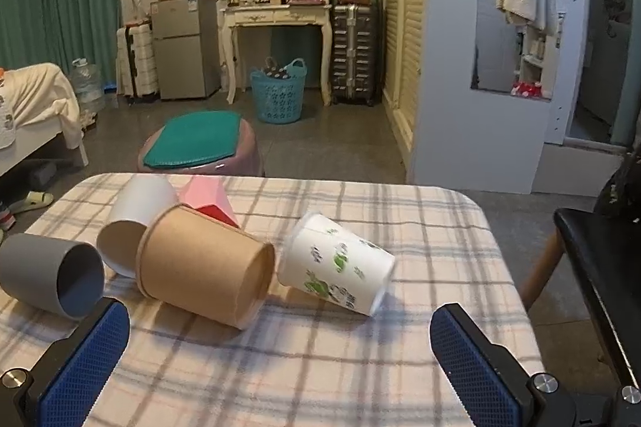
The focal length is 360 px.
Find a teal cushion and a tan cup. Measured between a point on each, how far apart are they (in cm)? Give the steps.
Teal cushion: pixel (201, 138), depth ≈ 75.8 cm
Tan cup: pixel (201, 265), depth ≈ 25.5 cm
Difference across the image ≈ 21.0 cm
Depth difference = 75.8 − 25.5 = 50.3 cm
Straight-line distance = √(difference across the image² + depth difference²) = √(21.0² + 50.3²) = 54.5 cm
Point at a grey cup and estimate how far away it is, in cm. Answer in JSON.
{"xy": [41, 265], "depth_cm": 25.5}
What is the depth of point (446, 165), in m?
1.402
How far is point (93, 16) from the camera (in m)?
2.835
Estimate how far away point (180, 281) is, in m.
0.258
